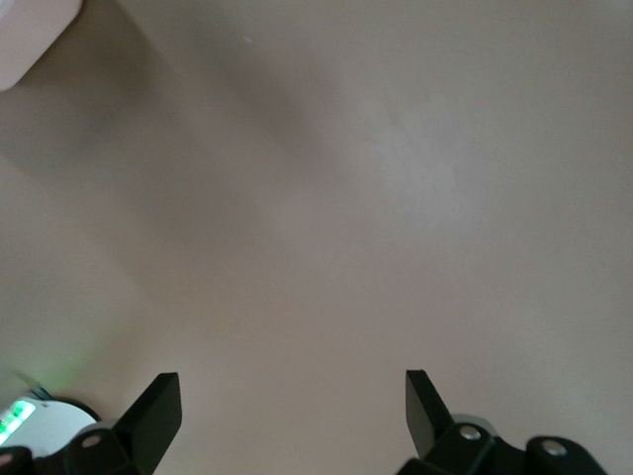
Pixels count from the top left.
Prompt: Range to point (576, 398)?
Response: Roughly 0.591 metres from the viewpoint.

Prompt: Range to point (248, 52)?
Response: Roughly 0.438 metres from the viewpoint.

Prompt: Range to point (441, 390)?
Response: Roughly 0.598 metres from the viewpoint.

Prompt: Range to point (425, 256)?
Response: Roughly 0.519 metres from the viewpoint.

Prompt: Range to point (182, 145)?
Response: Roughly 0.480 metres from the viewpoint.

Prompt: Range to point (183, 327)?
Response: Roughly 0.577 metres from the viewpoint.

